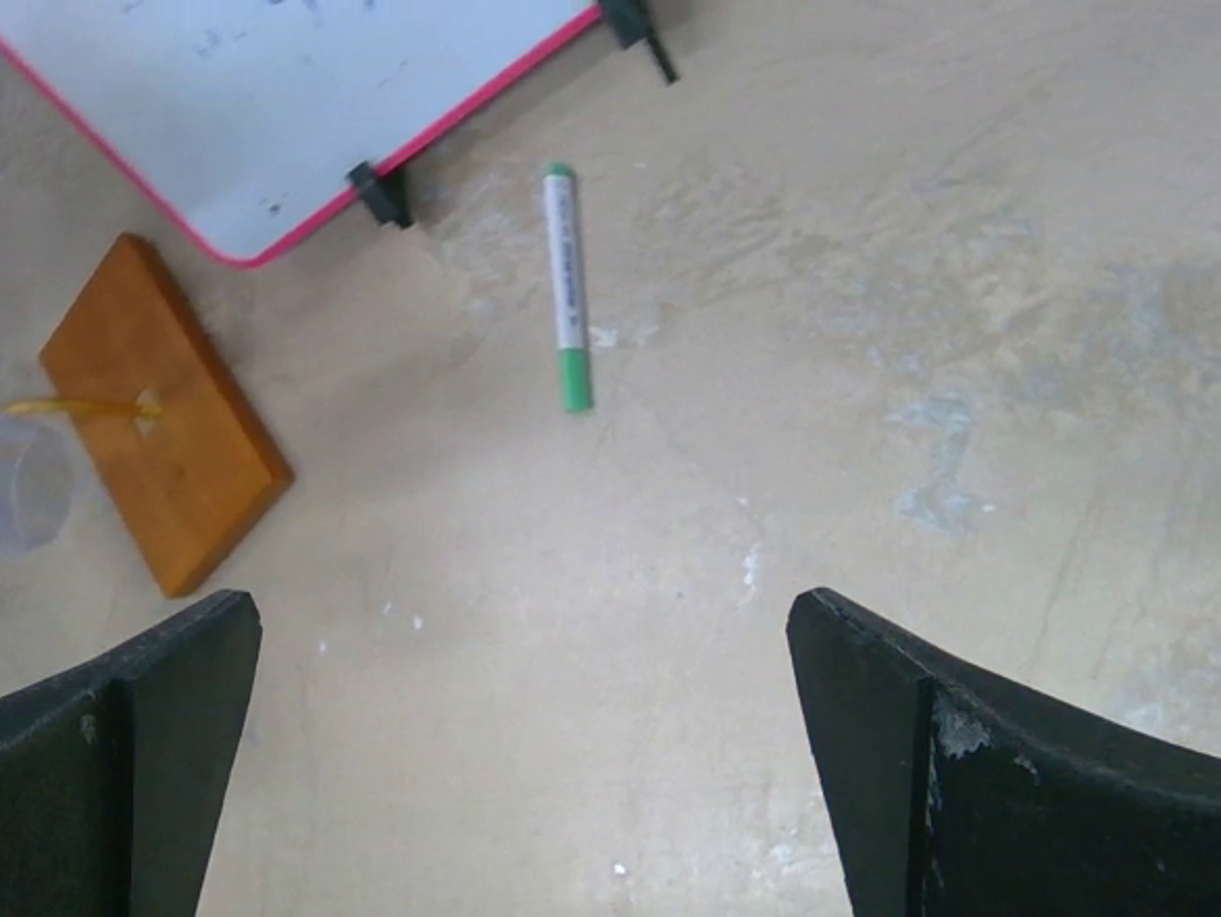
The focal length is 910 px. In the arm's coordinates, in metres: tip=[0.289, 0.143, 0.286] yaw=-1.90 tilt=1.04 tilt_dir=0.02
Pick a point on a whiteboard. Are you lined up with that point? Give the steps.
Whiteboard: at (236, 94)
Spot straight below the gripper: (853, 574)
Error right in the picture ≈ -0.269 m
Error up in the picture ≈ 0.237 m
Picture right, in the arm's axes = (cos(yaw), sin(yaw)) = (cos(-1.90), sin(-1.90)) = (-0.323, -0.946)
Picture up, in the arm's axes = (-sin(yaw), cos(yaw)) = (0.946, -0.323)
Move = error right * picture right + error up * picture up = -0.269 * (-0.323, -0.946) + 0.237 * (0.946, -0.323) = (0.311, 0.178) m
Goal = tip + move = (0.289, 0.143) + (0.311, 0.178) = (0.600, 0.321) m
Distance to move = sqrt(0.311^2 + 0.178^2) = 0.358 m
Lined up (within 0.02 m)? 0.358 >= 0.02, so no
